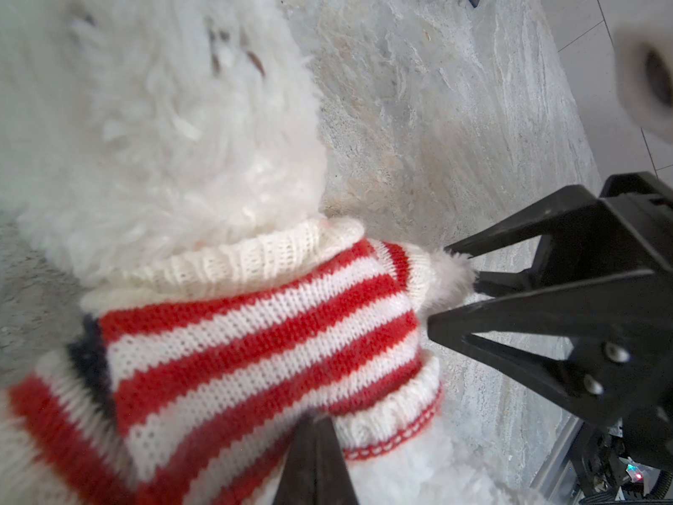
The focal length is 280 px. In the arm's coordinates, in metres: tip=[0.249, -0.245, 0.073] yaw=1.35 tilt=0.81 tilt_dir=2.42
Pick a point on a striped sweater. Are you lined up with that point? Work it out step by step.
Striped sweater: at (261, 330)
Where the gripper would land, going straight down: (253, 396)
Offset right in the picture ≈ -0.020 m, after correcting for the viewing angle (in raw pixels, the point is right of the landing spot)
Offset up in the picture ≈ 0.031 m
Picture right, in the arm's axes = (cos(yaw), sin(yaw)) = (cos(1.35), sin(1.35)) = (0.219, 0.976)
Picture up, in the arm's axes = (-sin(yaw), cos(yaw)) = (-0.976, 0.219)
Move = offset right × picture right + offset up × picture up = -0.020 × (0.219, 0.976) + 0.031 × (-0.976, 0.219) = (-0.035, -0.013) m
New position = tip + move = (0.249, -0.245) + (-0.035, -0.013) = (0.214, -0.258) m
Distance to move = √((-0.035)² + (-0.013)²) = 0.037 m
Lined up (within 0.02 m)? 0.037 ≥ 0.02, so no
